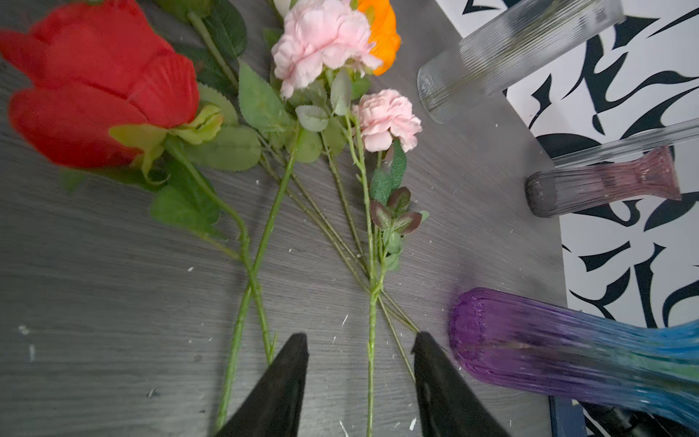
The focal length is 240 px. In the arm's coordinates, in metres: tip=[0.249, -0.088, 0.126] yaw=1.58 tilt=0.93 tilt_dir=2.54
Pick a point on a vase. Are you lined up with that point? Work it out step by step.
Vase: pixel (528, 345)
Going straight down, the gripper lands at: (263, 315)
Gap right in the picture ≈ 0.253 m
Gap up in the picture ≈ -0.041 m
Picture right, in the arm's axes = (cos(yaw), sin(yaw)) = (cos(1.58), sin(1.58)) = (-0.009, 1.000)
Picture up, in the arm's axes = (-sin(yaw), cos(yaw)) = (-1.000, -0.009)
Move = gap right × picture right + gap up × picture up = 0.253 × (-0.009, 1.000) + (-0.041) × (-1.000, -0.009) = (0.039, 0.253) m
Target = tip + move = (0.249, -0.088) + (0.039, 0.253) = (0.288, 0.165) m
Length of the move = √(0.039² + 0.253²) = 0.256 m
Lined up (within 0.02 m)? 0.256 ≥ 0.02, so no
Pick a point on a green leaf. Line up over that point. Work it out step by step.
Green leaf: pixel (224, 22)
Going straight down, the gripper lands at: (263, 315)
Gap right in the picture ≈ -0.052 m
Gap up in the picture ≈ 0.205 m
Picture right, in the arm's axes = (cos(yaw), sin(yaw)) = (cos(1.58), sin(1.58)) = (-0.009, 1.000)
Picture up, in the arm's axes = (-sin(yaw), cos(yaw)) = (-1.000, -0.009)
Move = gap right × picture right + gap up × picture up = -0.052 × (-0.009, 1.000) + 0.205 × (-1.000, -0.009) = (-0.205, -0.054) m
Target = tip + move = (0.249, -0.088) + (-0.205, -0.054) = (0.044, -0.142) m
Length of the move = √((-0.205)² + (-0.054)²) = 0.212 m
Lined up before the move (within 0.02 m)? 0.212 ≥ 0.02, so no
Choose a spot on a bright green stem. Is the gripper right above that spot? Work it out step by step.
Bright green stem: pixel (193, 15)
Going straight down, the gripper lands at: (263, 315)
Gap right in the picture ≈ -0.071 m
Gap up in the picture ≈ 0.197 m
Picture right, in the arm's axes = (cos(yaw), sin(yaw)) = (cos(1.58), sin(1.58)) = (-0.009, 1.000)
Picture up, in the arm's axes = (-sin(yaw), cos(yaw)) = (-1.000, -0.009)
Move = gap right × picture right + gap up × picture up = -0.071 × (-0.009, 1.000) + 0.197 × (-1.000, -0.009) = (-0.196, -0.073) m
Target = tip + move = (0.249, -0.088) + (-0.196, -0.073) = (0.053, -0.161) m
Length of the move = √((-0.196)² + (-0.073)²) = 0.209 m
Lined up (within 0.02 m)? 0.209 ≥ 0.02, so no
